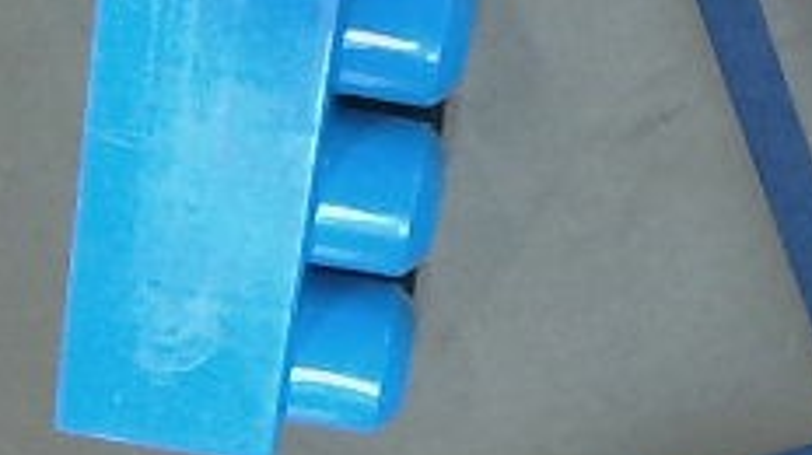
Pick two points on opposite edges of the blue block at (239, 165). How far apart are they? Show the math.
True size ≈ 5.2 cm
Opposite edges: (84, 139), (439, 199)
Size in the image = √((439 - 84)² + (199 - 139)²) = 360 px
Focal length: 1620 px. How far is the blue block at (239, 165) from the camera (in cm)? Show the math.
Distance from the camera = focal length × true size / size in the image = 1620 × 5.2 / 360 = 23.4 cm
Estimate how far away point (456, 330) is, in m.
0.28
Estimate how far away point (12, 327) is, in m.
0.28
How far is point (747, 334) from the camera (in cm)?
27.4
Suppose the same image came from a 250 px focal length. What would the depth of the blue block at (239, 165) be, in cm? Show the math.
Distance from the camera = focal length × true size / size in the image = 250 × 5.2 / 360 = 3.6 cm
